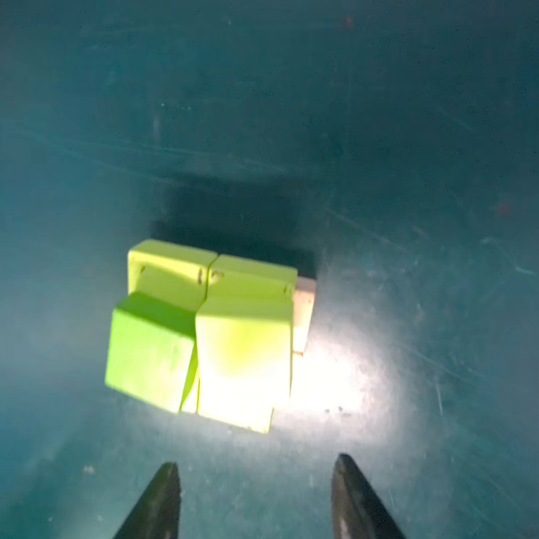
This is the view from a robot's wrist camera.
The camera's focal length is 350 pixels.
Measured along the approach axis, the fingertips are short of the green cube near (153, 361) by 3 centimetres.
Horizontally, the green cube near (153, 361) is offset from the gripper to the left.
